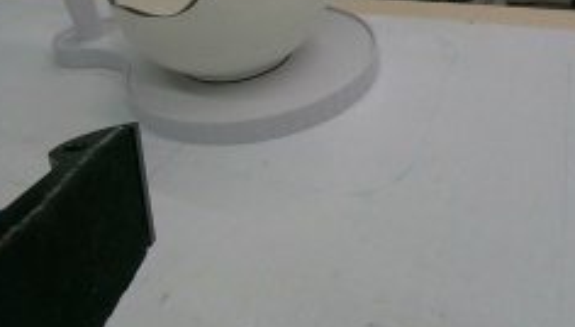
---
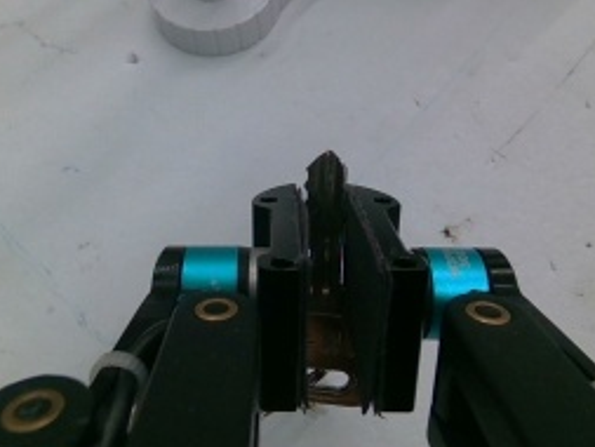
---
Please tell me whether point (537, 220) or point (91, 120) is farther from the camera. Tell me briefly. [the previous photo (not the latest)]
Point (91, 120) sits farther back.
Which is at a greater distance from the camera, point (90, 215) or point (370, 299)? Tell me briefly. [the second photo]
Point (90, 215) lies farther out.
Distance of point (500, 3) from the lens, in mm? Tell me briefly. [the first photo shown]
About 1686mm from the camera.
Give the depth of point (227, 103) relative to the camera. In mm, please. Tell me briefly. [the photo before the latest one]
Around 309mm.
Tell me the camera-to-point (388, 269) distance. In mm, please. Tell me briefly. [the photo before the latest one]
Looks like 217mm.
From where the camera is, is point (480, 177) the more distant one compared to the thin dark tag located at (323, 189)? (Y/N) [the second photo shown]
Y
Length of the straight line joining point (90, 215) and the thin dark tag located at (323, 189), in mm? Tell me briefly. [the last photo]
Somewhere around 116mm.
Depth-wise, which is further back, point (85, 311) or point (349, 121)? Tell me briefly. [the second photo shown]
Point (349, 121), I'd say.
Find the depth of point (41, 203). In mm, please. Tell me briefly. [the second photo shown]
About 200mm.
